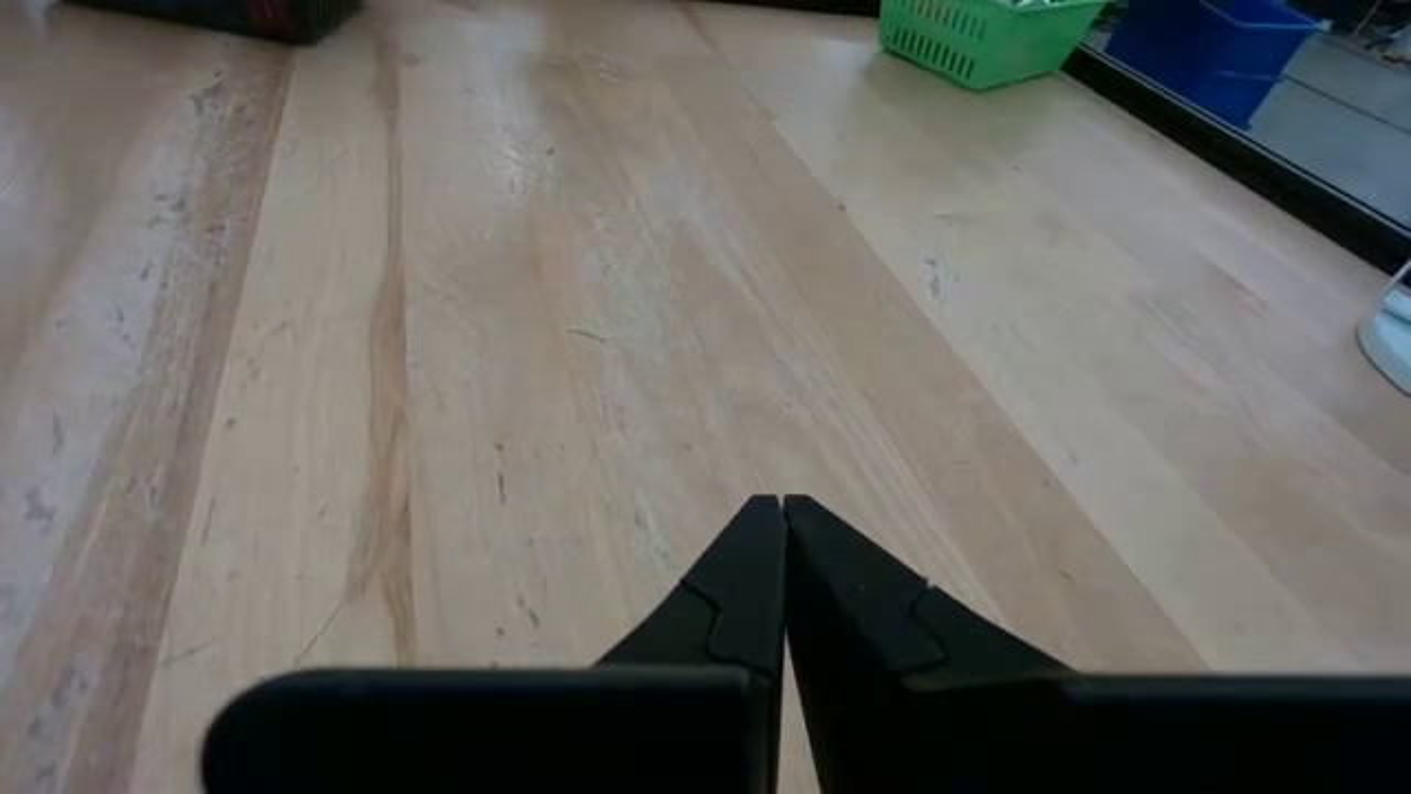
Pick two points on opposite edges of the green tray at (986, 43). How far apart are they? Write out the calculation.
Actual span ≈ 14.4 cm
Edge pixels: (882, 45), (1074, 45)
Apparent span = 1074 - 882 = 192 px
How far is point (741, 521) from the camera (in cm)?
9.5
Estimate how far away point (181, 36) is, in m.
0.345
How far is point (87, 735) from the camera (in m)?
0.130
